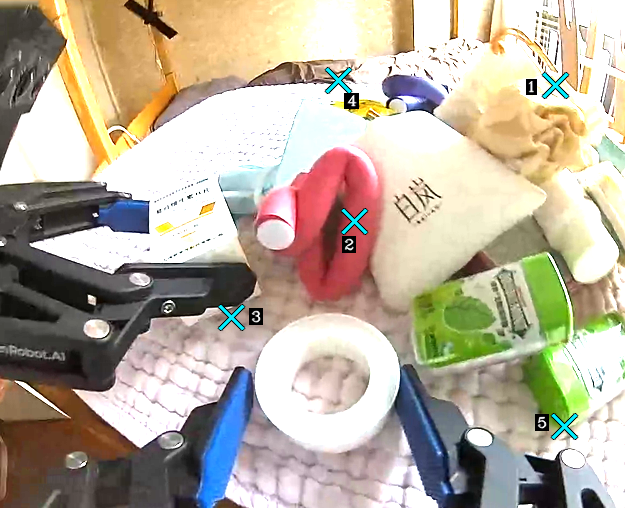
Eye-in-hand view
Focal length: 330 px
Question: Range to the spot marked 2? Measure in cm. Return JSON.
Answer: {"result_cm": 13.9}

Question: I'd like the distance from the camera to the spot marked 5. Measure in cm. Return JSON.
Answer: {"result_cm": 9.1}

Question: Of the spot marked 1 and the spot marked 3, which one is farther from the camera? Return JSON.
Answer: {"result": "spot marked 3"}

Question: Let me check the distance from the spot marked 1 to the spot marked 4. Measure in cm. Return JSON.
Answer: {"result_cm": 180.0}

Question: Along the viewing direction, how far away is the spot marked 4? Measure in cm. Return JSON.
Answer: {"result_cm": 167.4}

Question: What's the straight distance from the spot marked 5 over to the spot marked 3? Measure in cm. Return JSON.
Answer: {"result_cm": 16.5}

